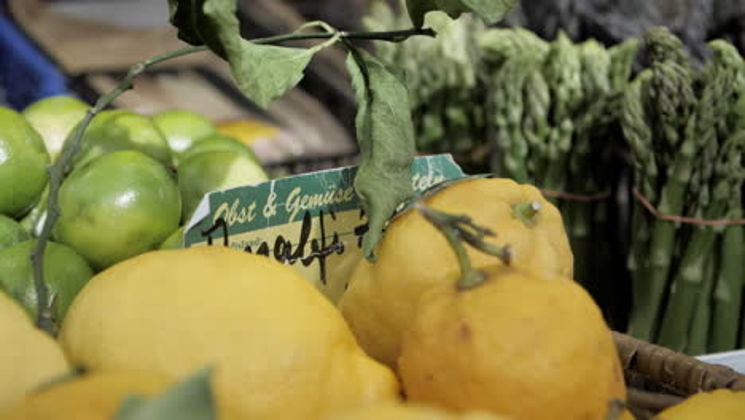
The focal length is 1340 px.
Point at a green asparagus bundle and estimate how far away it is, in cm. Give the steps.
Location: (565, 137)
Edge pixels: (534, 35), (616, 322)
Size in pixels = sqrt((616 - 534)^2 + (322 - 35)^2) = 298 px
True size ≈ 19.2 cm
Depth = focal length * true size / size in pixels = 1340 * 19.2 / 298 = 86.3 cm
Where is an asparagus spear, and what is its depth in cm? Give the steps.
Location: (680, 169)
Edge pixels: (651, 338), (677, 42)
Size in pixels = sqrt((677 - 651)^2 + (338 - 42)^2) = 297 px
True size ≈ 17.1 cm
Depth = focal length * true size / size in pixels = 1340 * 17.1 / 297 = 77.2 cm
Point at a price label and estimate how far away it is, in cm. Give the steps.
Location: (303, 218)
Edge pixels: (185, 241), (462, 177)
Size in pixels = sqrt((462 - 185)^2 + (241 - 177)^2) = 284 px
True size ≈ 11.3 cm
Depth = focal length * true size / size in pixels = 1340 * 11.3 / 284 = 53.3 cm
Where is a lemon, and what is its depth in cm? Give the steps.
Location: (438, 261)
Edge pixels: (344, 314), (546, 201)
Size in pixels = sqrt((546 - 344)^2 + (314 - 201)^2) = 231 px
True size ≈ 8.0 cm
Depth = focal length * true size / size in pixels = 1340 * 8.0 / 231 = 46.4 cm
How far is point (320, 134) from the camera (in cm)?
114.4
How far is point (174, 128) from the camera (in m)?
0.652
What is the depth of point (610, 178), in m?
0.863
